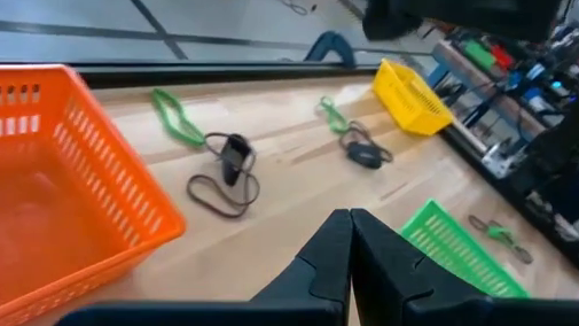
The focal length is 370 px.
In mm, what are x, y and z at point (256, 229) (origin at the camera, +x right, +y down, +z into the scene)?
(-29, 58, 331)

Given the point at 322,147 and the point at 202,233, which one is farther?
the point at 322,147

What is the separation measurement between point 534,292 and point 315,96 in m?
0.426

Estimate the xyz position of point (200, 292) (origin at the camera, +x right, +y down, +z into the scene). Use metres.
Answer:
(-0.062, 0.090, 0.265)

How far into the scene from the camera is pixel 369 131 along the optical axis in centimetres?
58.6

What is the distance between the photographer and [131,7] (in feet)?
7.346

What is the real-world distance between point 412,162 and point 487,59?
1.601 metres

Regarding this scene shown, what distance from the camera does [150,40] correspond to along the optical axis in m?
2.106

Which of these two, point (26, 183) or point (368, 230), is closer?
point (368, 230)

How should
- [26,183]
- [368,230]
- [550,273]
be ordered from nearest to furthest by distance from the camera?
[368,230]
[26,183]
[550,273]

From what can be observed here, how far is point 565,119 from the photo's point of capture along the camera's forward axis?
559 mm

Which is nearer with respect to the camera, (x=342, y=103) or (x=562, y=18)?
(x=562, y=18)

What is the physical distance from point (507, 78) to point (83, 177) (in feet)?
6.254

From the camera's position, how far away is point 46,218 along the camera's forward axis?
0.247 m

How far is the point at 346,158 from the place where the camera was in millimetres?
489

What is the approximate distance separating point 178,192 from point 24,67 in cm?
13.3

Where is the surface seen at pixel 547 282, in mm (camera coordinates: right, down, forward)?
(399, 186, 539)

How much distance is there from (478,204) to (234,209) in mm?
462

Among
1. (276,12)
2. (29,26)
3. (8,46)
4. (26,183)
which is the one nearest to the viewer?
(26,183)

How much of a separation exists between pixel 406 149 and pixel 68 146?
0.485m

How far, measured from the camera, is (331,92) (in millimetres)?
611

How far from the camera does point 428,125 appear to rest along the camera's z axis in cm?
66.8

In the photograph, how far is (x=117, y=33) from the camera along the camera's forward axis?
1984 millimetres
